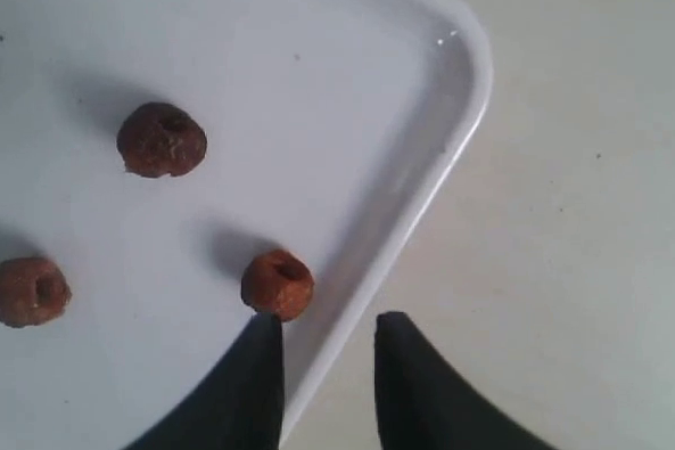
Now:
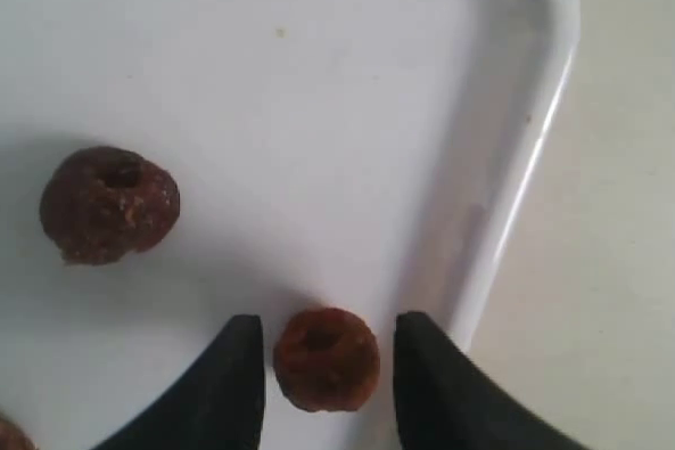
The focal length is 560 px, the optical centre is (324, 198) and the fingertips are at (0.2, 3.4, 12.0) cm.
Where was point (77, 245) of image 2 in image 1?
[136, 160]
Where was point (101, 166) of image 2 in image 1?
[163, 115]
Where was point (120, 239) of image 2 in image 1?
[163, 164]
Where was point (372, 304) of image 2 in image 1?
[318, 258]
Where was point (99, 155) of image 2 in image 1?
[164, 108]
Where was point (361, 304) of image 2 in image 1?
[309, 256]
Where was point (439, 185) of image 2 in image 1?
[376, 183]
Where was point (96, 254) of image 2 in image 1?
[146, 169]
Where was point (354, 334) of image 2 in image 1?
[300, 275]
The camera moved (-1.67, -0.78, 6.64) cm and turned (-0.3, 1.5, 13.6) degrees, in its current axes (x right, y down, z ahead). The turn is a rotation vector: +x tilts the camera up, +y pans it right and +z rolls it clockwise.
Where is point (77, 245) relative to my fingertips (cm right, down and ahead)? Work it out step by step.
Same point in image 1: (136, 160)
Lens distortion: small
With the camera's turn undone = (136, 160) rotated by (0.3, -1.5, -13.6) degrees = (116, 204)
Parallax in y = 204 - 245 = -41 px
Pixels from centre = 204 - 198 = 6 px
Depth = (focal length * move down - pixels from centre * move ahead) / parallax = (560 * (-0.78) - 6 * 6.64) / (-41) = (-436.8 - 39.84) / (-41) = -476.64 / (-41) = 11.6 cm
Right of the camera = (x - centre x) * depth / focal length = (77 - 324) * 11.6 / 560 = -5.1 cm
Down from the camera = (y - centre y) * depth / focal length = (245 - 198) * 11.6 / 560 = 1.0 cm
From the fingertips = (right, down, depth) - fingertips = (-5.1, 1.0, 11.6) - (0.2, 3.4, 12.0) = (-5.3, -2.4, -0.4) cm
Between the fingers? no
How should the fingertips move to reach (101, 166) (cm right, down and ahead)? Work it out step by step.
Same point in image 1: (163, 115)
Lens distortion: small
With the camera's turn undone = (163, 115) rotated by (0.3, -1.5, -13.6) degrees = (131, 154)
Parallax in x = 131 - 101 = 30 px
Pixels from centre = 131 - 324 = -193 px
Depth = (focal length * move right - pixels from centre * move ahead) / parallax = (560 * (-1.67) - (-193) * 6.64) / 30 = (-935.2 - (-1281.52)) / 30 = 346.32 / 30 = 11.5 cm
Right of the camera = (x - centre x) * depth / focal length = (101 - 324) * 11.5 / 560 = -4.6 cm
Down from the camera = (y - centre y) * depth / focal length = (166 - 198) * 11.5 / 560 = -0.7 cm
From the fingertips = (right, down, depth) - fingertips = (-4.6, -0.7, 11.5) - (0.2, 3.4, 12.0) = (-4.8, -4.1, -0.5) cm
Between the fingers? no
